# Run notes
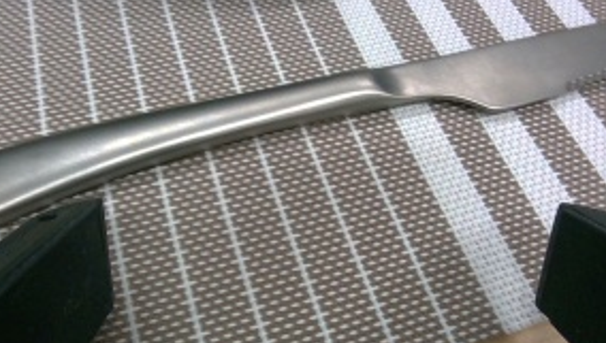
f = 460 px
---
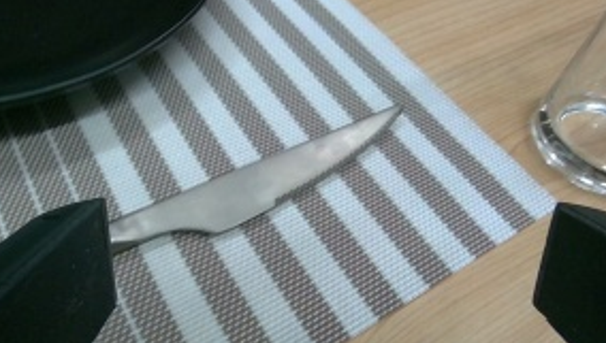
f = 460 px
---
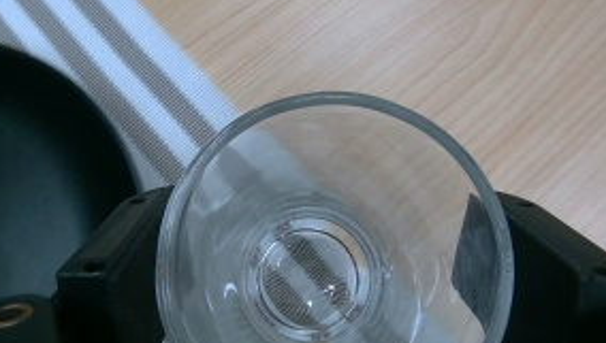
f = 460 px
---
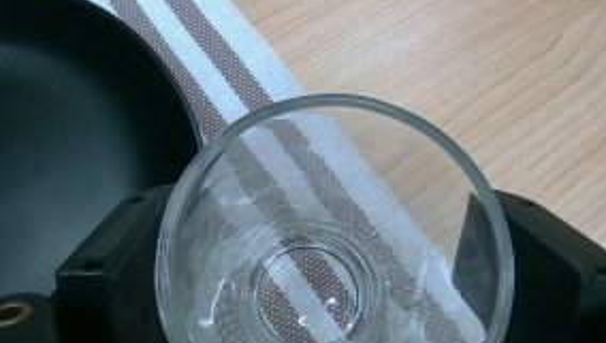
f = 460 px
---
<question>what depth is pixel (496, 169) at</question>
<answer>about 0.205 m</answer>
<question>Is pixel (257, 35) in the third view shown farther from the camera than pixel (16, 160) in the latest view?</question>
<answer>yep</answer>
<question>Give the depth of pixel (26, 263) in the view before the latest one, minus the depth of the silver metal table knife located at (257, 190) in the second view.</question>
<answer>0.037 m</answer>
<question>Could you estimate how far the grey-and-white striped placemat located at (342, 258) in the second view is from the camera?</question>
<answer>about 0.162 m</answer>
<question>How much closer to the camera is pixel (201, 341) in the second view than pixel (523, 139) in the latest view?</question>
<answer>0.072 m</answer>
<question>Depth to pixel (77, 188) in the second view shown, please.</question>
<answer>about 0.165 m</answer>
